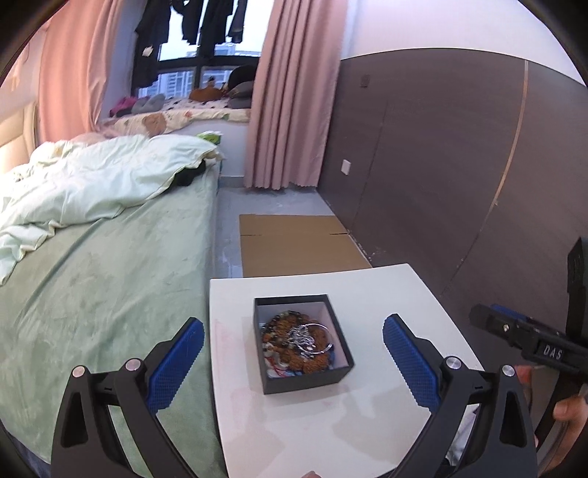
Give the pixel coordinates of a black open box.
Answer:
[332,380]

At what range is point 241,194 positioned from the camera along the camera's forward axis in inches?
68.01

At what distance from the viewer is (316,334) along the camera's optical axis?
1.013ft

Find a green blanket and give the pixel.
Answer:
(92, 287)

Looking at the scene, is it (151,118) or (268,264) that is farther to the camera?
(151,118)

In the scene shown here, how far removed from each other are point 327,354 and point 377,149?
1160mm

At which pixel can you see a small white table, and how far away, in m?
[400,294], 0.425 m

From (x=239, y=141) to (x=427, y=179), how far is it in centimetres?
137.0

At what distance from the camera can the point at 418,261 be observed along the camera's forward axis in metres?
0.886

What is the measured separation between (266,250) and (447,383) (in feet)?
3.864

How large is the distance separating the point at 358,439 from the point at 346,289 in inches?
10.79

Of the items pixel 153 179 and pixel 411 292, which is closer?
pixel 411 292

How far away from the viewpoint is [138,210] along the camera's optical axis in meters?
0.521

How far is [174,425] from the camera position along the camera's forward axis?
0.183 m

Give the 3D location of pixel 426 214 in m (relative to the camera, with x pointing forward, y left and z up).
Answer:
(0.827, -0.558, 0.156)

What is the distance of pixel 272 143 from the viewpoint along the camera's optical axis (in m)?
1.518

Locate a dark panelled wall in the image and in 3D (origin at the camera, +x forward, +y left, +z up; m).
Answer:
(441, 165), at (0.714, -0.587, 0.344)

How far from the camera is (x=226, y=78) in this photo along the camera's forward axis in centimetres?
190.1

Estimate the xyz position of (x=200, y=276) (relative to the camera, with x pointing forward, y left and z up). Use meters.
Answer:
(0.401, 0.176, -0.047)

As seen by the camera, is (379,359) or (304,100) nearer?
(379,359)

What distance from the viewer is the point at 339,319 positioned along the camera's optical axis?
0.362m
